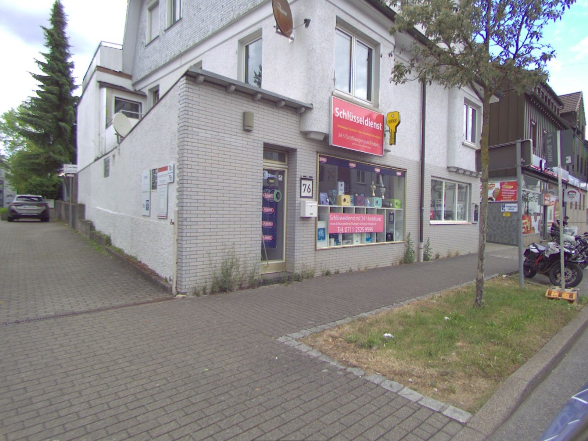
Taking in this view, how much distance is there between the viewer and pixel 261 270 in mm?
6826

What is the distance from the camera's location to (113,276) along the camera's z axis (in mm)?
7095

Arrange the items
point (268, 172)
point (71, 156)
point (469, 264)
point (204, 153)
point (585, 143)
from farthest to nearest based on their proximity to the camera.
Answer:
point (585, 143) > point (71, 156) > point (469, 264) > point (268, 172) > point (204, 153)

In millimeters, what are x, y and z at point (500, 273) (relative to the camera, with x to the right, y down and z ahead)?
(5148, 1277, 9165)

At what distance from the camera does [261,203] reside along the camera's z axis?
6.81 m

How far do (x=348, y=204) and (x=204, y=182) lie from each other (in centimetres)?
396

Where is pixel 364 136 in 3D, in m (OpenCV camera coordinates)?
(1.66, -1.89, 8.57)

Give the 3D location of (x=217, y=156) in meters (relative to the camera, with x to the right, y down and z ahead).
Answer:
(-1.29, -1.04, 6.09)

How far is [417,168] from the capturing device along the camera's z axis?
1103 cm

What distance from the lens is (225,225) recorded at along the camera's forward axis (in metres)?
6.29

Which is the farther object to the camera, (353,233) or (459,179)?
(459,179)

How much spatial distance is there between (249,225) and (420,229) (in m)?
6.58

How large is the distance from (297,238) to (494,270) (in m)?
5.83

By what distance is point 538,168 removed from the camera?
20577 mm

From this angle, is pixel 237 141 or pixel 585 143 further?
pixel 585 143

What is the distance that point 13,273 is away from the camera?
23.0 ft

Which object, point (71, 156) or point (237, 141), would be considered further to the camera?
point (71, 156)

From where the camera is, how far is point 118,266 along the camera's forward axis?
7.93m

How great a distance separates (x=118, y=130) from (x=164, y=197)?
4080 millimetres

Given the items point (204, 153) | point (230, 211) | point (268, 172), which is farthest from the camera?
point (268, 172)

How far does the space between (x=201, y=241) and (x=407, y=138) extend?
23.5 ft

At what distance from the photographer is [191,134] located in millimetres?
5774

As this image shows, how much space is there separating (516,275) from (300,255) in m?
5.41
